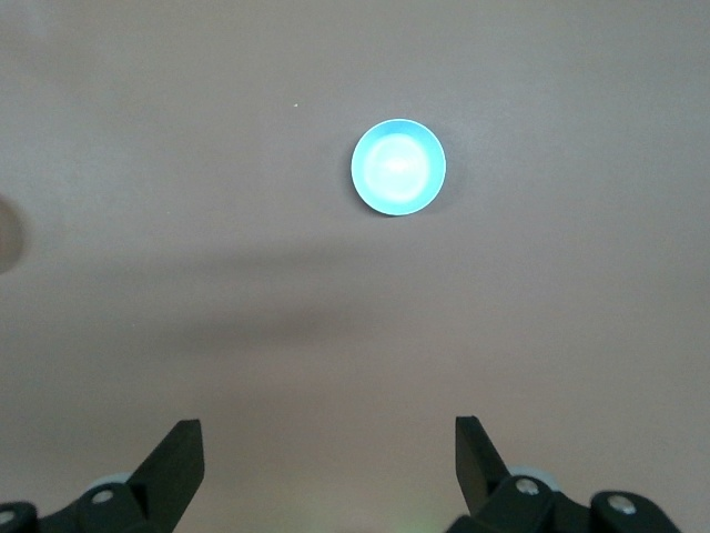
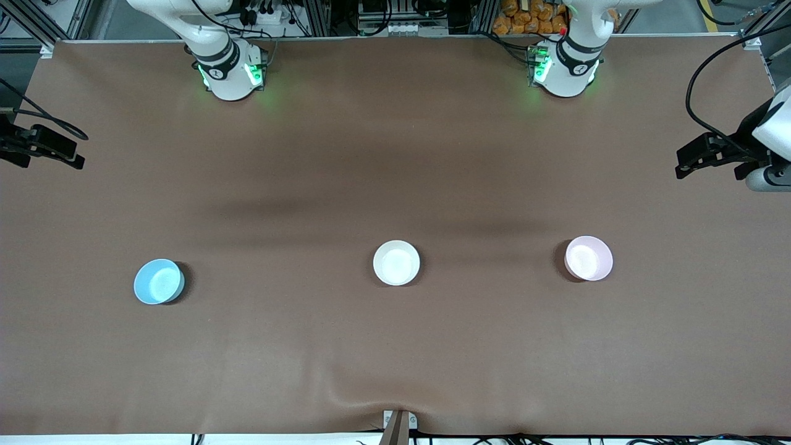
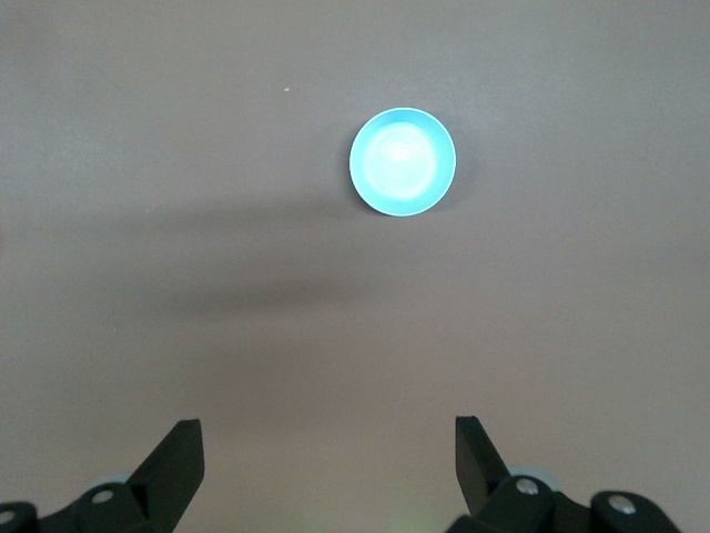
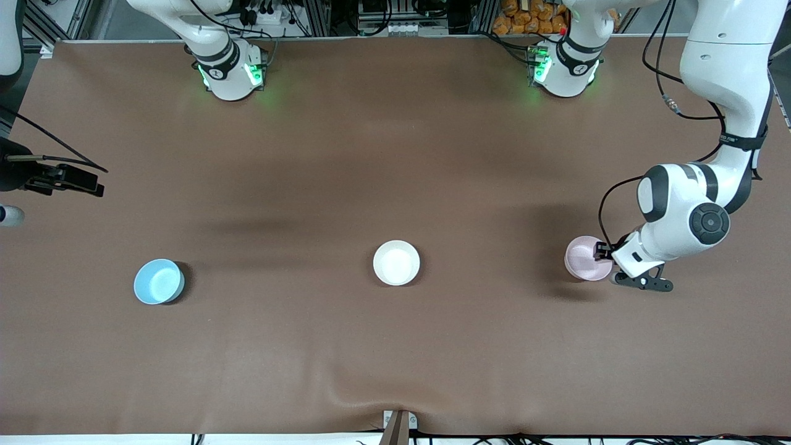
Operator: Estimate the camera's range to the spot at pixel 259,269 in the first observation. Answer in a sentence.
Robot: Its depth is about 24.4 inches.
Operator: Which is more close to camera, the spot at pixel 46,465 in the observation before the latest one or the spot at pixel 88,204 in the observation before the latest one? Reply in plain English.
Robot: the spot at pixel 88,204 in the observation before the latest one
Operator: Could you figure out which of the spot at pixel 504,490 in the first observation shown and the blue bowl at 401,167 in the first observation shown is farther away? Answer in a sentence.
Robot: It would be the blue bowl at 401,167 in the first observation shown.
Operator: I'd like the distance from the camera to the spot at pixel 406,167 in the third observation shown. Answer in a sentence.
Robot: It's about 20.6 inches away.
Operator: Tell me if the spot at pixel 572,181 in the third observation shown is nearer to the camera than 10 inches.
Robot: No.
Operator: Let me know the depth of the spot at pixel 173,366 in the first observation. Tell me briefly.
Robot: Roughly 25.6 inches from the viewpoint.
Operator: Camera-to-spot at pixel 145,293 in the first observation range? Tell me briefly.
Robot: Estimated at 24.9 inches.
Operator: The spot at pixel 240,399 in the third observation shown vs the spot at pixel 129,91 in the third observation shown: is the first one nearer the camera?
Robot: No.
